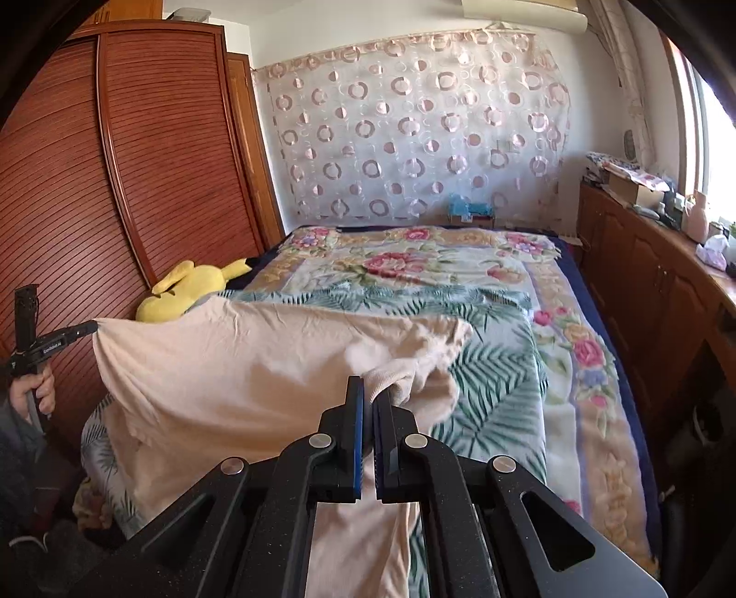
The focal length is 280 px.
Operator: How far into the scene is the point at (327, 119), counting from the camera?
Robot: 174 centimetres
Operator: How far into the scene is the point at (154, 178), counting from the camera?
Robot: 76 centimetres
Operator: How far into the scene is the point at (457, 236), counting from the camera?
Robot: 131 centimetres
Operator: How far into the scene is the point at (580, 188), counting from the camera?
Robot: 143 centimetres
